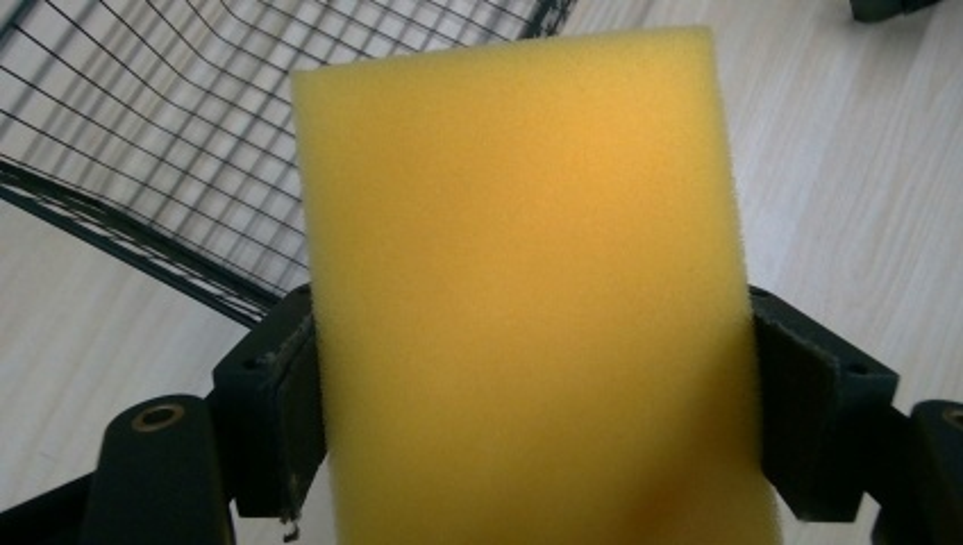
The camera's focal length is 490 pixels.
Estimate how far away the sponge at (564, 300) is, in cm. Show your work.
Physical size ≈ 6.7 cm
Opposite edges: (319, 328), (743, 281)
Apparent size = √((743 - 319)² + (328 - 281)²) = 427 px
Distance = focal length · physical size / apparent size = 490 · 6.7 / 427 = 7.7 cm
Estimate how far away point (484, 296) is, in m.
0.072
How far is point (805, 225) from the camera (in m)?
0.234
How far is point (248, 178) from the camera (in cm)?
22.5
